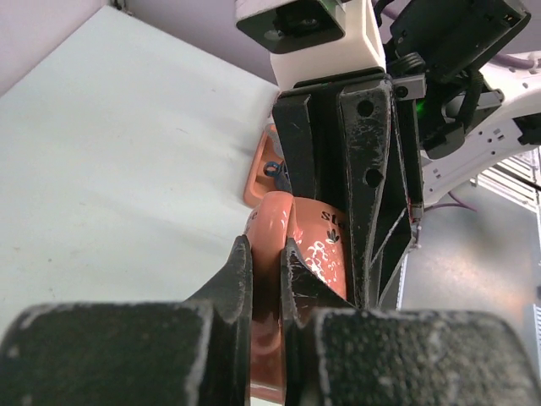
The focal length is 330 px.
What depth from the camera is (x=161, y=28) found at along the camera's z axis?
32.88 inches

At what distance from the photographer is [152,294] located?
1.750ft

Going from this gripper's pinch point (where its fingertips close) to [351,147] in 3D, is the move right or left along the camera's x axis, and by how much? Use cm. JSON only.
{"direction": "right", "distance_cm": 4.0}

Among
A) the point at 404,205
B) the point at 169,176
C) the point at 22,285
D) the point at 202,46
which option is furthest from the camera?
the point at 202,46

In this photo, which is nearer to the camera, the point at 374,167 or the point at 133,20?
the point at 374,167

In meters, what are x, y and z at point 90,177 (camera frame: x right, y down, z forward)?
(-0.328, -0.051, 0.586)

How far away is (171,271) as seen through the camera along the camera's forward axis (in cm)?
55.7

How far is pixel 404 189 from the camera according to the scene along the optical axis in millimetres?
180

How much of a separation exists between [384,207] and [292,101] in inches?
3.11

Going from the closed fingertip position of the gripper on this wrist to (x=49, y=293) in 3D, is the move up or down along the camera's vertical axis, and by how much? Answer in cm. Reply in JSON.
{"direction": "down", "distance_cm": 11.4}

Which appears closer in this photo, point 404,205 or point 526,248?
point 404,205

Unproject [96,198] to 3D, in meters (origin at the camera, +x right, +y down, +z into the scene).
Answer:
(-0.309, -0.013, 0.574)

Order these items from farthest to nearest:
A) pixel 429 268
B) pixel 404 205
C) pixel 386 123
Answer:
pixel 429 268
pixel 404 205
pixel 386 123

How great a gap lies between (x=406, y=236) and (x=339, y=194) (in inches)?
2.01

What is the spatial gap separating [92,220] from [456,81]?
0.554m

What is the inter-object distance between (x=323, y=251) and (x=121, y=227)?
499mm

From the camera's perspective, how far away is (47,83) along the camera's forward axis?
2.104 feet

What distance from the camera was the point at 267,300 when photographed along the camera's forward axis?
124 millimetres

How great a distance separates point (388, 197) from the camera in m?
0.186

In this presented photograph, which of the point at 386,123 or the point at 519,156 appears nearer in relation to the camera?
the point at 386,123

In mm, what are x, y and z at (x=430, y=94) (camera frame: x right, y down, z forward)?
(121, -86, 252)

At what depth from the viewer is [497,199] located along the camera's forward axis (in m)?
0.869

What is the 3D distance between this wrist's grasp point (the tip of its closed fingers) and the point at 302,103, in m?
0.072

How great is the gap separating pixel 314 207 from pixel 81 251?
497 millimetres

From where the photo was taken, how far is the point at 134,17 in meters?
0.782

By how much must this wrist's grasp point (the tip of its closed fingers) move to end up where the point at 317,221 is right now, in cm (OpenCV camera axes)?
(2.4, -1.0, 1.4)

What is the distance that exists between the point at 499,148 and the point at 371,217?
1.317 ft
